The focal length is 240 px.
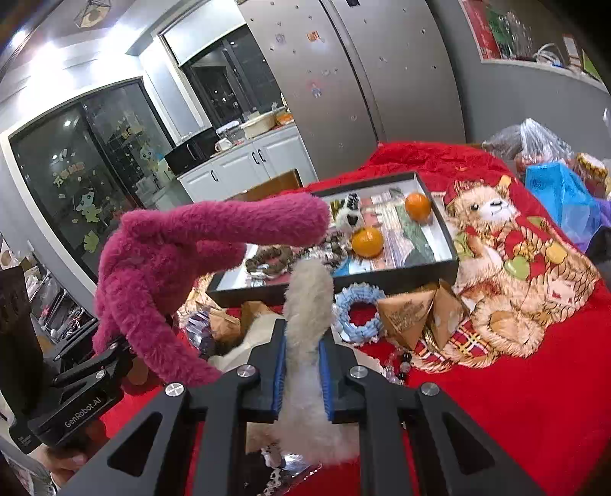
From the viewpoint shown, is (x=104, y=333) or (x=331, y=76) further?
(x=331, y=76)

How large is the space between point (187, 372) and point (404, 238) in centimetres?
27.7

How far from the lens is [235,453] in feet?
0.140

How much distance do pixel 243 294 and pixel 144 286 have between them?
18.6cm

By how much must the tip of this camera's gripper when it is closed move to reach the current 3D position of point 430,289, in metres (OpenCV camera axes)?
(0.109, -0.015, 0.049)

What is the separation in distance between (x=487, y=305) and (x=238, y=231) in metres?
0.229

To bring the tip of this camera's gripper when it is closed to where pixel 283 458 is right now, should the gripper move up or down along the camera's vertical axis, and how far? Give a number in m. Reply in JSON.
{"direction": "down", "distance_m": 0.126}

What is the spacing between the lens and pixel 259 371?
77mm

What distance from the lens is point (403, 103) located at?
876mm

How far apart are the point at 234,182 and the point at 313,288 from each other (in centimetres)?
198.5

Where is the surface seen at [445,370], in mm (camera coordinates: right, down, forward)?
(121, 90, 156)

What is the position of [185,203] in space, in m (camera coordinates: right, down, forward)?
(-1.219, -0.634, 2.215)

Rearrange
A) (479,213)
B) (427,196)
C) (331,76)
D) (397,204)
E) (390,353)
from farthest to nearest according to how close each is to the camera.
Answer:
(331,76) > (397,204) > (427,196) > (479,213) > (390,353)

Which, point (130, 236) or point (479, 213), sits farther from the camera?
point (479, 213)

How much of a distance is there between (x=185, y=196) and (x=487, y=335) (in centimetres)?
259.4

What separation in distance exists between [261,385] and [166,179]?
259.9 centimetres

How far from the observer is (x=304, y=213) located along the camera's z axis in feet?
0.380

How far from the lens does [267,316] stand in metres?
0.222

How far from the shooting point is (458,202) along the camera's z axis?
27.7cm

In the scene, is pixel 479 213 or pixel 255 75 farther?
pixel 255 75

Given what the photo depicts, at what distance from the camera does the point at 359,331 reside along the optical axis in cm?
20.3

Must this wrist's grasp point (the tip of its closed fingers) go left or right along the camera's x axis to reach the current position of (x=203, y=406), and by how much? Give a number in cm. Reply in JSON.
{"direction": "left", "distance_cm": 3.2}

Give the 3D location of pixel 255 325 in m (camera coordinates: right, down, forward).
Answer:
(-0.044, 0.059, 0.217)

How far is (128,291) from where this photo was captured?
93 millimetres

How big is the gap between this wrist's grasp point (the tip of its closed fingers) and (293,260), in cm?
19.9

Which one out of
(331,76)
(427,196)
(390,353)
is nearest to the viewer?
(390,353)

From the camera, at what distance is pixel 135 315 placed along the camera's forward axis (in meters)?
0.090
